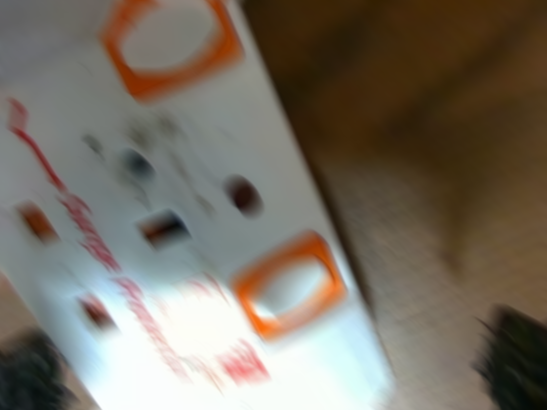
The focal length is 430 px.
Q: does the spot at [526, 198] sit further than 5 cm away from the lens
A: yep
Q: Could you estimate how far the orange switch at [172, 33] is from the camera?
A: 7.1 cm
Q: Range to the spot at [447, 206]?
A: 10.9 cm
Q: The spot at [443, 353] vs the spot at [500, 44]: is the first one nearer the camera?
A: nope
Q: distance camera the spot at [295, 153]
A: 8.4 cm
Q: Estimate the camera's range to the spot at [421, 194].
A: 10.7 cm
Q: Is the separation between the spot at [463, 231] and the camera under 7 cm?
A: nope
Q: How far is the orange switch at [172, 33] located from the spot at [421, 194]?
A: 7.0 cm
